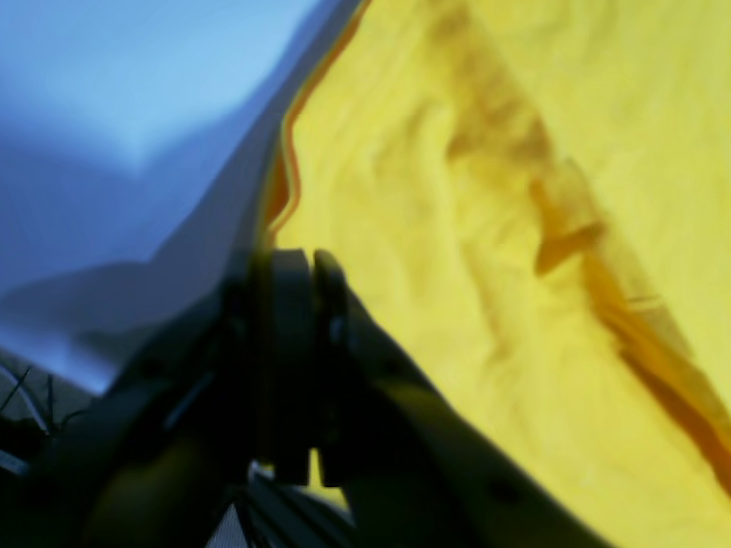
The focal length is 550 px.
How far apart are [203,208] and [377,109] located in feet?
0.209

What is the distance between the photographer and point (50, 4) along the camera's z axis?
0.122m

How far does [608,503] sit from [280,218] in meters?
0.176

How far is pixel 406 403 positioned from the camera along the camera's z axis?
7.6 centimetres

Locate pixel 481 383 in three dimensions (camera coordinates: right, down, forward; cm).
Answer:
(3.8, 3.7, 19.6)

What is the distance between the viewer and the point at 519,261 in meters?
0.204

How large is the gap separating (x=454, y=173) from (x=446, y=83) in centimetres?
2.9

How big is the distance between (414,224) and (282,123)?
0.175ft

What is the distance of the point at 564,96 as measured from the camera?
0.700ft

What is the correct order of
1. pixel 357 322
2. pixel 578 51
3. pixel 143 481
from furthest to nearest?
1. pixel 578 51
2. pixel 357 322
3. pixel 143 481

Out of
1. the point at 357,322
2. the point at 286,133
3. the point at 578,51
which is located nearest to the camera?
the point at 357,322

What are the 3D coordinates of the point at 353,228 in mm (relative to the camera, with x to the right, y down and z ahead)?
(-5, -14, 170)

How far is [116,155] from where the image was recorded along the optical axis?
0.434ft

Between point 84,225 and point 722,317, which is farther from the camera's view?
point 722,317

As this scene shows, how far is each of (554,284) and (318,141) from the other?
104 mm

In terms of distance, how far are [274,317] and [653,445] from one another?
0.207 m

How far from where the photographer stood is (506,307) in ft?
0.657

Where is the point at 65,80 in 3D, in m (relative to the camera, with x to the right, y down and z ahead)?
(-0.073, -0.047, 0.125)

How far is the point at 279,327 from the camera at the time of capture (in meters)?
0.093

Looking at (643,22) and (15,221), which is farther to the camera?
(643,22)

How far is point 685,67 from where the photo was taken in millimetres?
245

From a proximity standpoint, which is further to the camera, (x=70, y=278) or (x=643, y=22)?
(x=643, y=22)

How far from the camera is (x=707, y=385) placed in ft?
0.831
